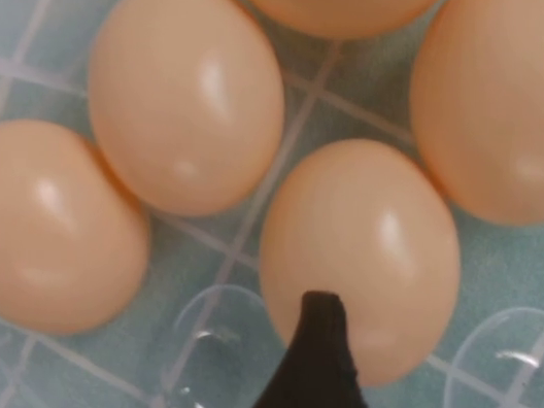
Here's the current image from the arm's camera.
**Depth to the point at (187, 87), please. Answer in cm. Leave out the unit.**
13.4

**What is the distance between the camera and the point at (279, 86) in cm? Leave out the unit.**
14.7

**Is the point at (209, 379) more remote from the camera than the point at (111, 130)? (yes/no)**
yes

